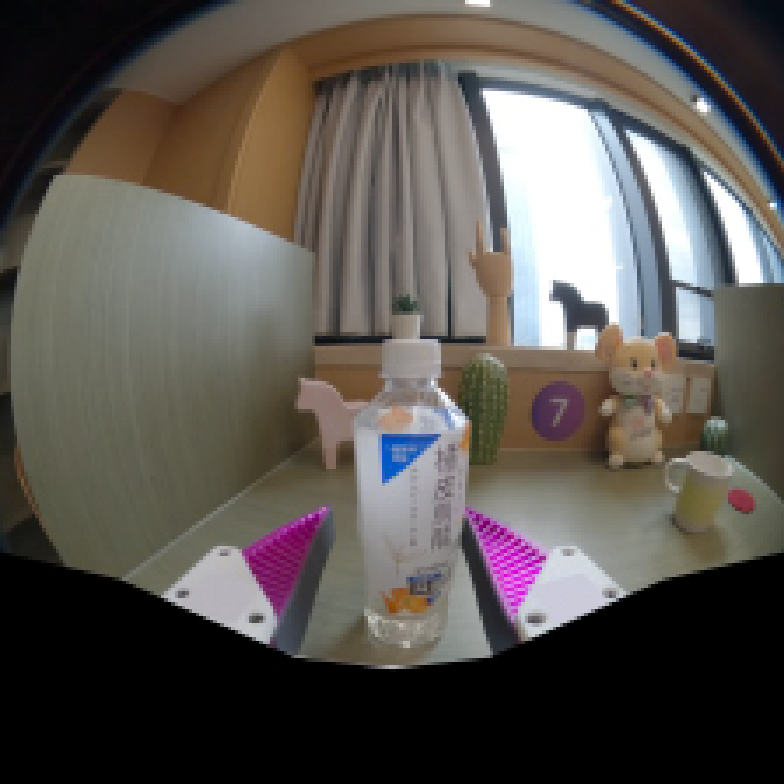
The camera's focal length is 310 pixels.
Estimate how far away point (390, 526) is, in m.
0.14
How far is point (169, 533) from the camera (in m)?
0.25
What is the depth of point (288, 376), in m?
0.54
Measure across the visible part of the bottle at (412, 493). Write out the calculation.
Actual size: about 5.2 cm
Opposite edges: (358, 493), (463, 493)
Size in the image = 463 - 358 = 105 px
